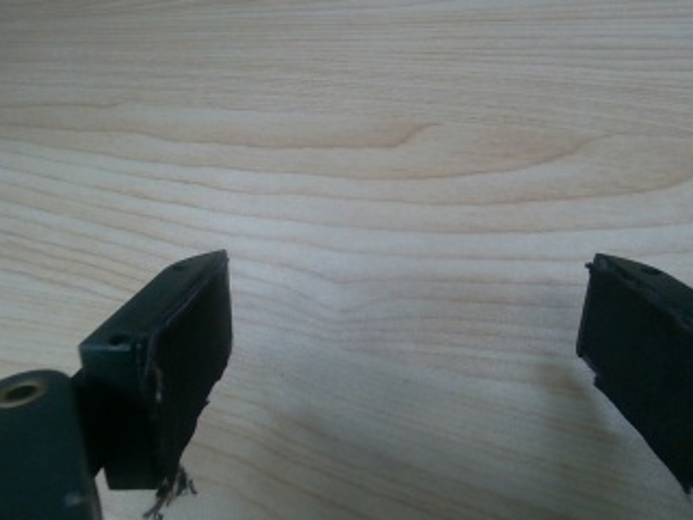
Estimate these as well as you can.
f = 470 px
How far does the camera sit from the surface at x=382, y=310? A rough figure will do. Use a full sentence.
The surface at x=382, y=310 has a depth from the camera of 5 inches.
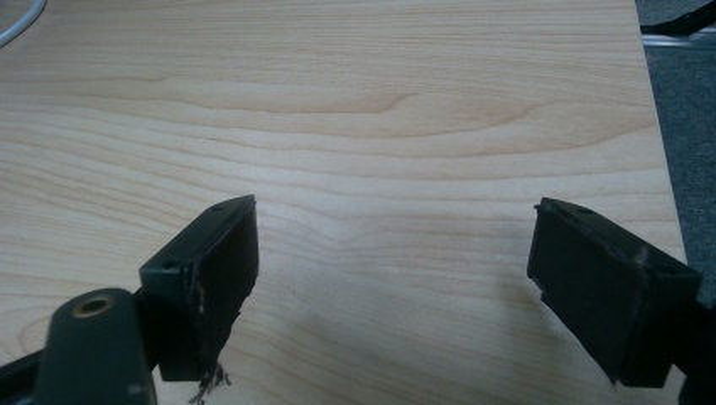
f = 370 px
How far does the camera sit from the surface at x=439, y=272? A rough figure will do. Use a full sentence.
The surface at x=439, y=272 has a depth from the camera of 4 inches.
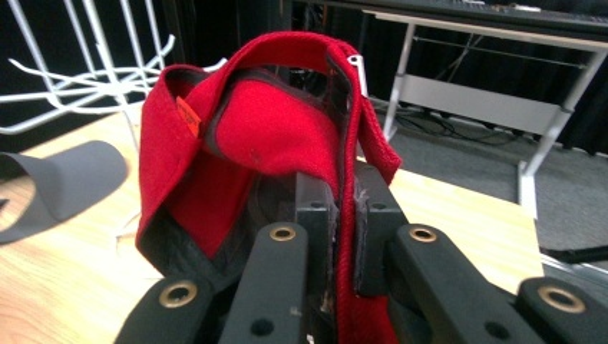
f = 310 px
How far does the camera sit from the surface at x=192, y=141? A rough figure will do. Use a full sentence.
The surface at x=192, y=141 has a depth from the camera of 5 inches.
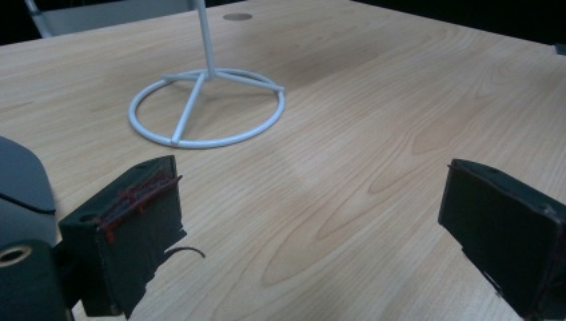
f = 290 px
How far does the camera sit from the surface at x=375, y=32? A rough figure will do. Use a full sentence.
The surface at x=375, y=32 has a depth from the camera of 17 inches.
